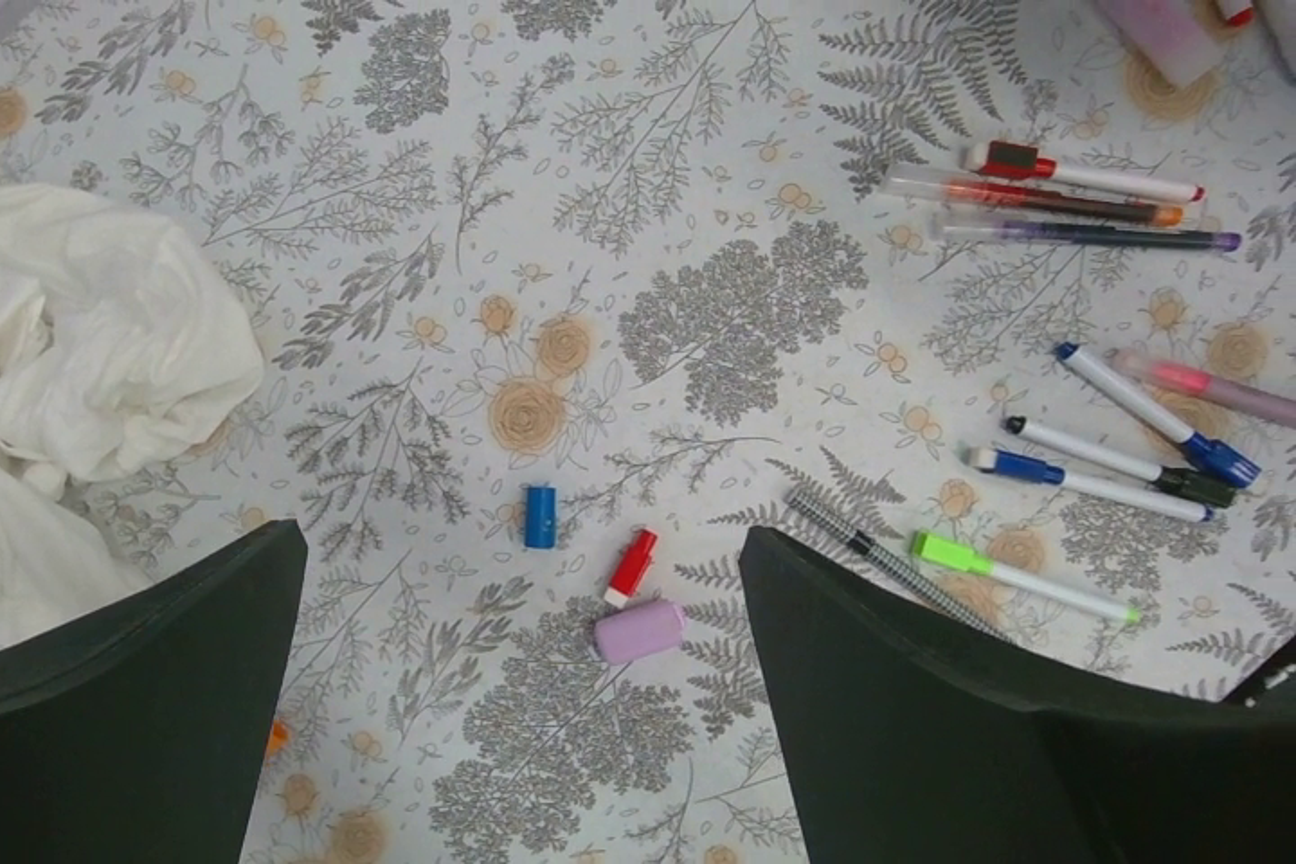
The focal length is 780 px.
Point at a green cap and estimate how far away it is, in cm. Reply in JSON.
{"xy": [933, 548], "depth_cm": 37.4}
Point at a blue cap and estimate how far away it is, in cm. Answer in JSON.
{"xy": [540, 522], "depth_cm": 39.0}
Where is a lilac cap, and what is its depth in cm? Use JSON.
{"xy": [641, 630], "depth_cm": 37.8}
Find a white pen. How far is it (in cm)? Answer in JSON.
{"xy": [1001, 463], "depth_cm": 37.3}
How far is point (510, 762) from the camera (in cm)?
39.9
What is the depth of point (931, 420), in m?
0.39
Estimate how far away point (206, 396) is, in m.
0.41
